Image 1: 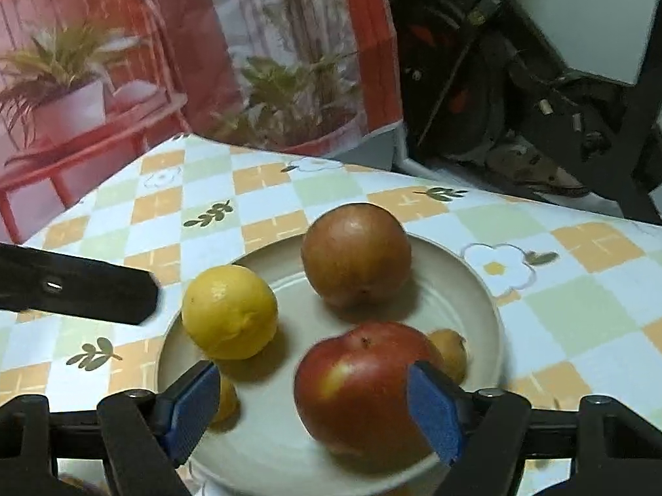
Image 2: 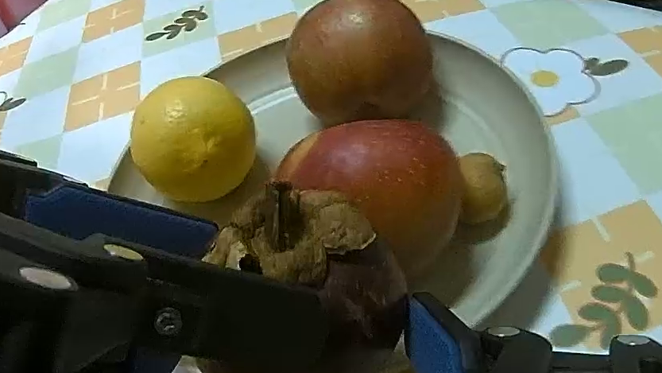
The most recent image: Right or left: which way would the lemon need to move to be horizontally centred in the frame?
right
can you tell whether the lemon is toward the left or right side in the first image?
left
